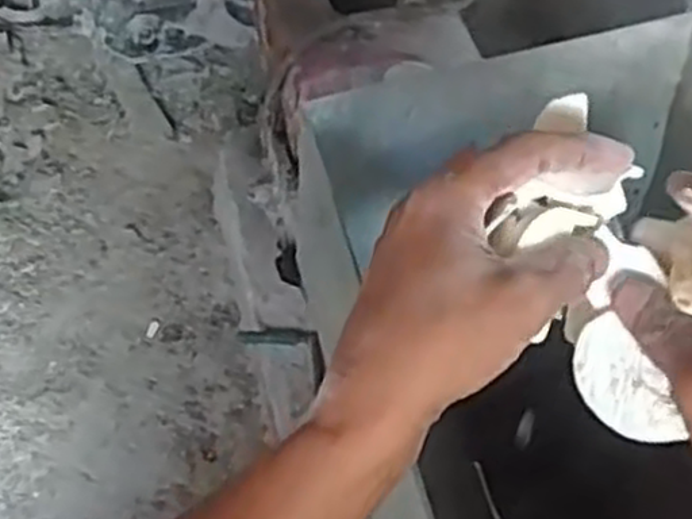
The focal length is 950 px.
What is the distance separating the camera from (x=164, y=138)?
200.9 centimetres

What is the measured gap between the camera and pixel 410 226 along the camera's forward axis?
365 millimetres

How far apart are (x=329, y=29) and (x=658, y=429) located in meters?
0.87

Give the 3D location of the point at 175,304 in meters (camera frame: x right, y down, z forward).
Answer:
(-0.332, 0.089, 1.795)

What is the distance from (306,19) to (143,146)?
850 millimetres

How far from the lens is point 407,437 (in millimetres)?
354

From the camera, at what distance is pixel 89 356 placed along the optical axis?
1751mm

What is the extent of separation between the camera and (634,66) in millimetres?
524

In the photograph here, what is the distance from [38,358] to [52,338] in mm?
51

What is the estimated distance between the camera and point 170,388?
1730mm

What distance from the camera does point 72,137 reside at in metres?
2.05

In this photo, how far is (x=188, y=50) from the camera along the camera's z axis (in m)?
2.11

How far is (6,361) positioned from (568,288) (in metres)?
1.55

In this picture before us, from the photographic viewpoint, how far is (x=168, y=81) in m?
2.13

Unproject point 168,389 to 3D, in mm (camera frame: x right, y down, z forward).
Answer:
(-333, 244, 1729)

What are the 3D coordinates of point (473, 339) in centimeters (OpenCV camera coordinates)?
(4.5, 3.0, 34.6)

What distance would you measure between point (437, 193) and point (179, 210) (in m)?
1.60
